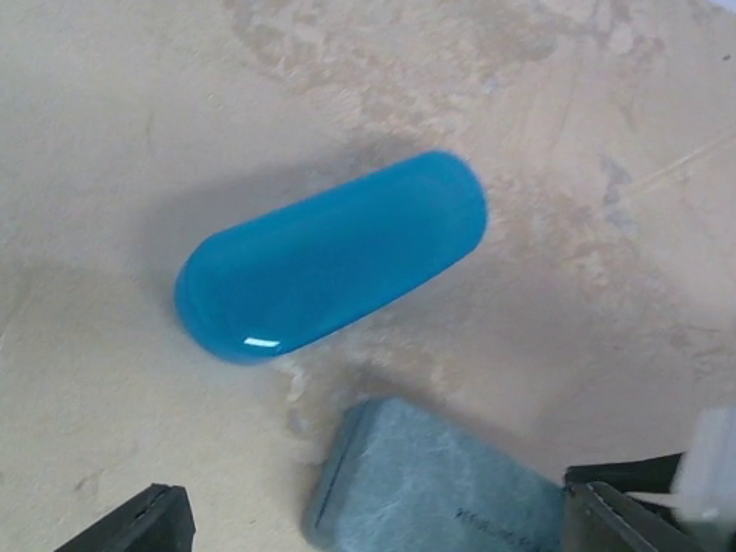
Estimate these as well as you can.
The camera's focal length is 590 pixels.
- I'd like to know the width of the glossy blue oval case.
- Side to side, the width of the glossy blue oval case is about 2.1 inches.
